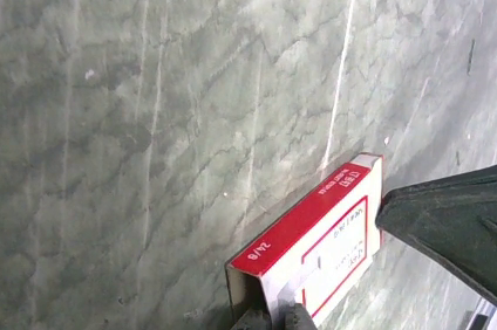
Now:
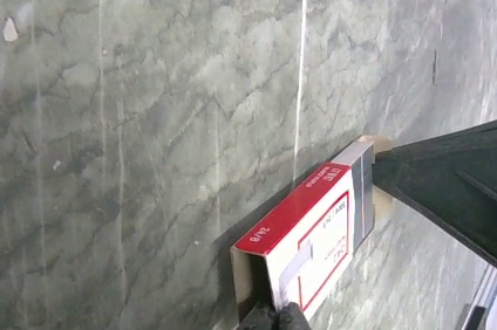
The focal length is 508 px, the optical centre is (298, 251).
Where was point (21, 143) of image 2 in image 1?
[53, 39]
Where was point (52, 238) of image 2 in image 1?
[75, 158]
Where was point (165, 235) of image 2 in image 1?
[195, 180]
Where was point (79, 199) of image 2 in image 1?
[109, 119]
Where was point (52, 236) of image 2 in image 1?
[75, 156]
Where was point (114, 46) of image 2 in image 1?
out of view
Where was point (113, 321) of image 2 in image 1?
[130, 265]
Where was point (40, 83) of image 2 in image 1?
out of view
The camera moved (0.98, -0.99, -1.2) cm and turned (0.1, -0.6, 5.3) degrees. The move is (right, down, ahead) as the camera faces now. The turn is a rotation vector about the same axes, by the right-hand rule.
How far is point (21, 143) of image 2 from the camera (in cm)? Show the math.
Same point in image 1: (53, 39)
Lens distortion: small
Corrected for the turn = (53, 39) rotated by (-0.1, 0.6, -5.3) degrees = (41, 64)
Shift in y = 64 - 143 = -79 px
Pixels from centre = 64 - 251 = -187 px
Depth = (focal length * move down - pixels from centre * move ahead) / shift = (508 * (-0.99) - (-187) * (-1.2)) / (-79) = (-502.92 - 224.4) / (-79) = -727.32 / (-79) = 9.2 cm
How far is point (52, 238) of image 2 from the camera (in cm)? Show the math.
Same point in image 1: (75, 158)
Lens distortion: small
Corrected for the turn = (75, 158) rotated by (-0.1, 0.6, -5.3) degrees = (74, 180)
Shift in y = 180 - 238 = -58 px
Pixels from centre = 180 - 251 = -71 px
Depth = (focal length * move down - pixels from centre * move ahead) / shift = (508 * (-0.99) - (-71) * (-1.2)) / (-58) = (-502.92 - 85.2) / (-58) = -588.12 / (-58) = 10.1 cm
